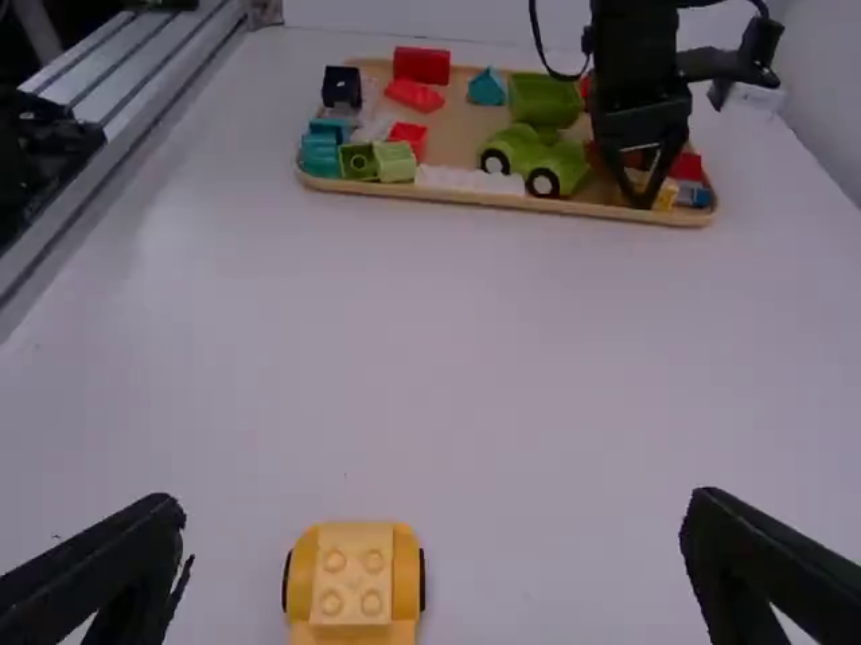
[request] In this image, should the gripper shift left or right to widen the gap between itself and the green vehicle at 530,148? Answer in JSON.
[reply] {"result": "left"}
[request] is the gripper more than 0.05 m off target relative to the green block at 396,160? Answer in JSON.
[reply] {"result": false}
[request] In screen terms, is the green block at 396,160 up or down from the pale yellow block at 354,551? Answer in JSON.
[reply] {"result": "up"}
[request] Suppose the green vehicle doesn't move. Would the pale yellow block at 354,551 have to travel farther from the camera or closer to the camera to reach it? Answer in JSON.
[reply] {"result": "farther"}
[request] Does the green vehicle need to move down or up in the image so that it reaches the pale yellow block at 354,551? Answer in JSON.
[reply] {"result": "down"}
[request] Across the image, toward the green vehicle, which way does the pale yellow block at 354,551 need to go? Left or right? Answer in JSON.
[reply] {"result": "right"}
